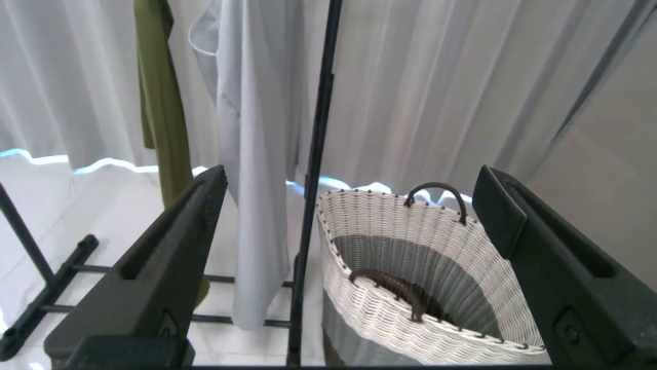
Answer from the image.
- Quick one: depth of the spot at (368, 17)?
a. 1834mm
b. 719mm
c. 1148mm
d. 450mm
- c
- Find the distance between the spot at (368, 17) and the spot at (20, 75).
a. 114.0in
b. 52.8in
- b
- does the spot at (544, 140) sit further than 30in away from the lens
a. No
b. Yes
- b
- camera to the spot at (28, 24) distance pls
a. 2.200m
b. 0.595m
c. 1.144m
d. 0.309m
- c
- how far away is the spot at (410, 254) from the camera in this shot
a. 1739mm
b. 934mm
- b
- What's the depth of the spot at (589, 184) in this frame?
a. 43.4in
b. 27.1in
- a
